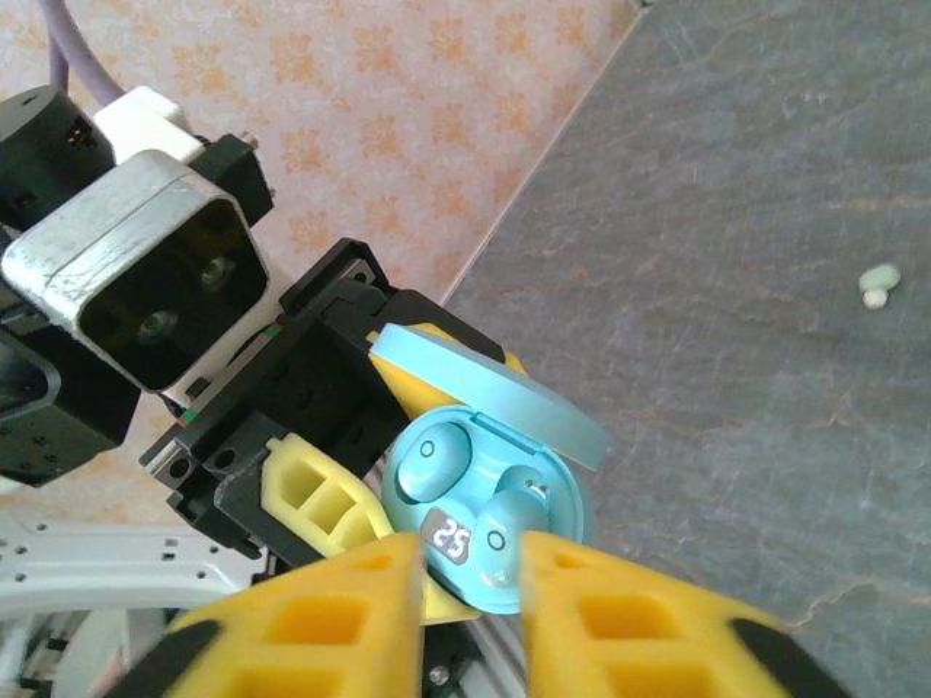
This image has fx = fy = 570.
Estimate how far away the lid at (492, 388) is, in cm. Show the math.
Physical size ≈ 5.9 cm
Opposite edges: (382, 330), (606, 448)
Size in pixels = √((606 − 382)² + (448 − 330)²) = 253 px
Depth = focal length × physical size / size in pixels = 570 × 5.9 / 253 = 13.3 cm
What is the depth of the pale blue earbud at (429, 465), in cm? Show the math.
Physical size ≈ 2.2 cm
Opposite edges: (404, 492), (464, 431)
Size in pixels = √((464 − 404)² + (492 − 431)²) = 86 px
Depth = focal length × physical size / size in pixels = 570 × 2.2 / 86 = 14.6 cm
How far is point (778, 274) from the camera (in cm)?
41.5
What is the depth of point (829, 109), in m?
0.452
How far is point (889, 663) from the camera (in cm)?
27.8
